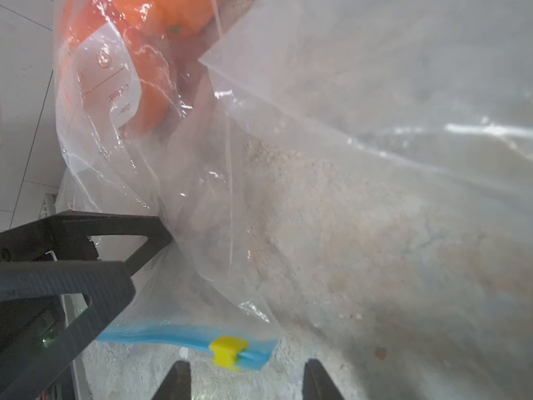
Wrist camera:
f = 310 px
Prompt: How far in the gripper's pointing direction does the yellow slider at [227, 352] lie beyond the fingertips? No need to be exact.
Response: About 2 centimeters

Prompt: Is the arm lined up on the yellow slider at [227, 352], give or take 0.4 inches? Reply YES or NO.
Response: NO

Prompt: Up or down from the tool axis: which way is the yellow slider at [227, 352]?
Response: Down

